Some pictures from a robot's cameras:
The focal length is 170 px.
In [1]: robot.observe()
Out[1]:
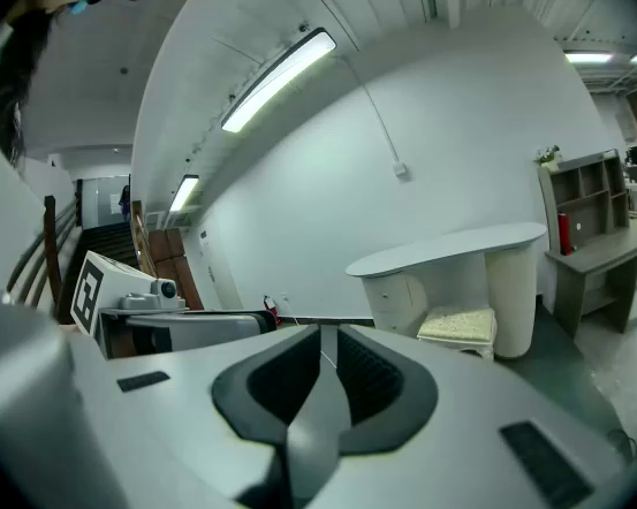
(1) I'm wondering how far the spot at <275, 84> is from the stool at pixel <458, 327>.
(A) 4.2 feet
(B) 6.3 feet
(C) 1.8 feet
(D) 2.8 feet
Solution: B
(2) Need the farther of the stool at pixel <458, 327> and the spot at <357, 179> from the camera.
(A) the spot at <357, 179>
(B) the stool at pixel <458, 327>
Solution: A
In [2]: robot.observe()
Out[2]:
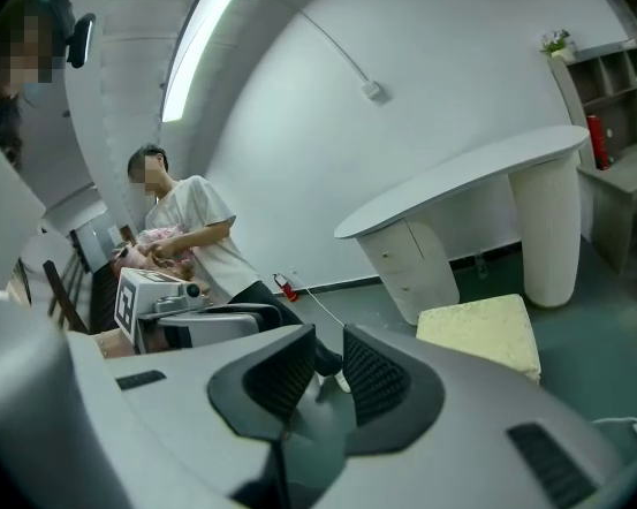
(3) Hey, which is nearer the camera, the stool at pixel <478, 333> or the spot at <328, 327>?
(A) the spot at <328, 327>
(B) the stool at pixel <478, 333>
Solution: B
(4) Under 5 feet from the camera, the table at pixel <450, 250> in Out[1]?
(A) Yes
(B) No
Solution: A
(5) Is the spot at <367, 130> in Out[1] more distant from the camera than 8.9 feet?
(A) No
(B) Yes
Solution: A
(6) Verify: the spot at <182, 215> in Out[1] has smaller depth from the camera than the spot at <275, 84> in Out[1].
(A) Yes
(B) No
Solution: B
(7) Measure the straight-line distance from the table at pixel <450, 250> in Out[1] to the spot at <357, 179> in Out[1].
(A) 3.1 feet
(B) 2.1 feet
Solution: A
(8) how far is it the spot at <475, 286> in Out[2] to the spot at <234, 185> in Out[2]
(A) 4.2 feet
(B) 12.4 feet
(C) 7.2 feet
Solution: C
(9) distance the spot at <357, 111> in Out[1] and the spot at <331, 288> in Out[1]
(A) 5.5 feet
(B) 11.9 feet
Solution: A
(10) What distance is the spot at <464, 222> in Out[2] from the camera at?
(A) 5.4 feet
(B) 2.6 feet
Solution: B
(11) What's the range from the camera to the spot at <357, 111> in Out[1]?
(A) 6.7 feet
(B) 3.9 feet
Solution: B
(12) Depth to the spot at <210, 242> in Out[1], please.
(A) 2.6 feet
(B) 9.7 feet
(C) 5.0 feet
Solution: B
